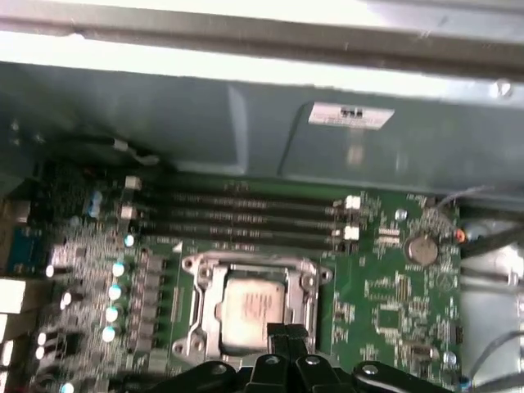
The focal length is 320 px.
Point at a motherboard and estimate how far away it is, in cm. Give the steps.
Position in the image: (172, 268)
Edge pixels: (41, 277), (458, 277)
Span in the image = 458 − 41 = 417 px
Actual span ≈ 28.5 cm
Distance from the camera = focal length × actual span ÷ span in the image = 320 × 28.5 ÷ 417 = 21.9 cm
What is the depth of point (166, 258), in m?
0.222
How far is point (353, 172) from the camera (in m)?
0.203
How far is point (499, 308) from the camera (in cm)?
23.8
